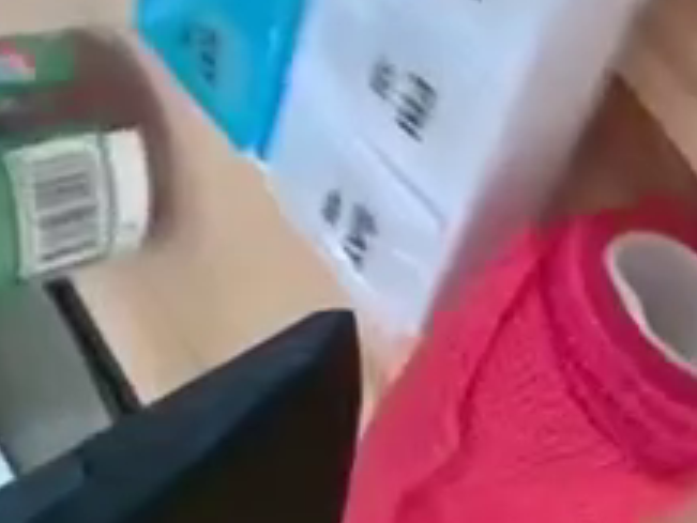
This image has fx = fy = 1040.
Question: Any idea how far the spot at (101, 280) is from the spot at (277, 97)? (in centimeters) Just the number.
Answer: 11.5

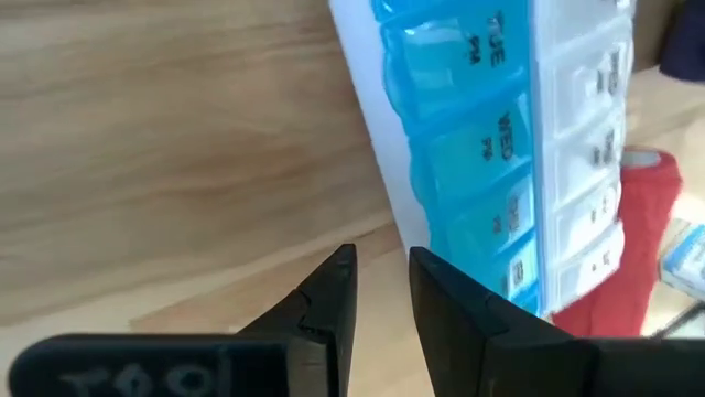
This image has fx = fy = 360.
Question: Any idea how far the spot at (54, 36) is from the spot at (438, 368)? (in centimeters) Just the number.
Answer: 11.2

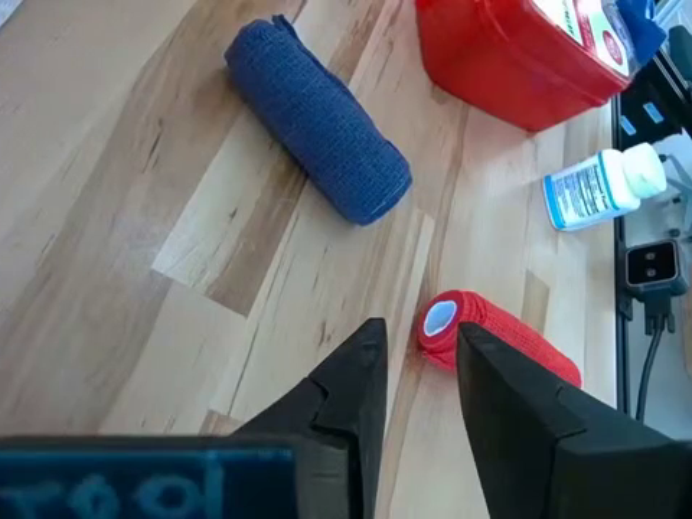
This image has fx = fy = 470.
Question: Any idea how far the spot at (296, 215) is from the spot at (673, 113)? (in centimeters) Just the number.
Answer: 76.9

